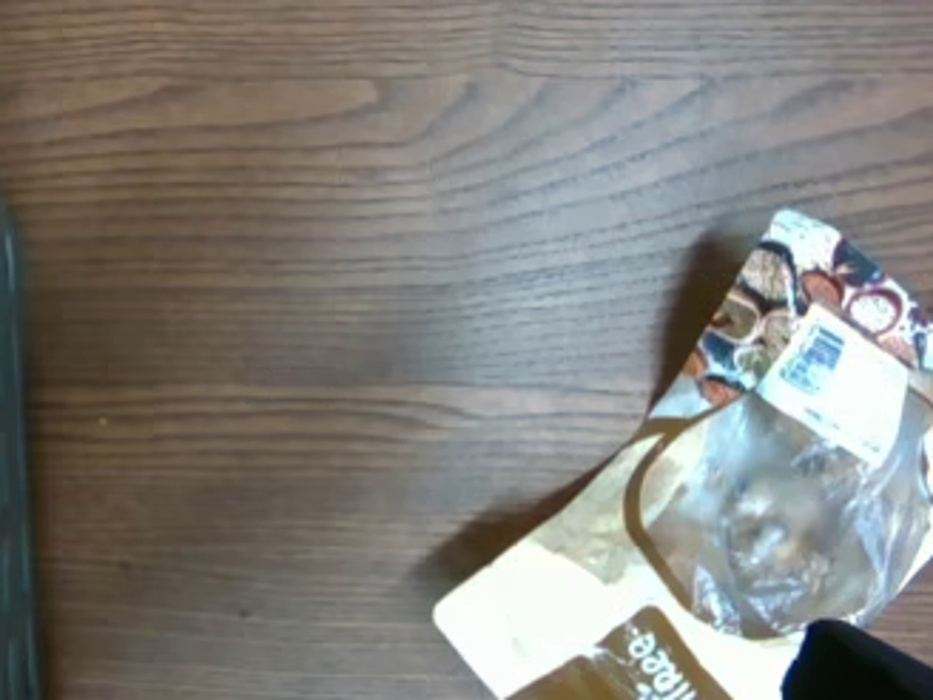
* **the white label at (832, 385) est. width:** 4.8 centimetres.
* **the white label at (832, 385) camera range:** 31.9 centimetres.
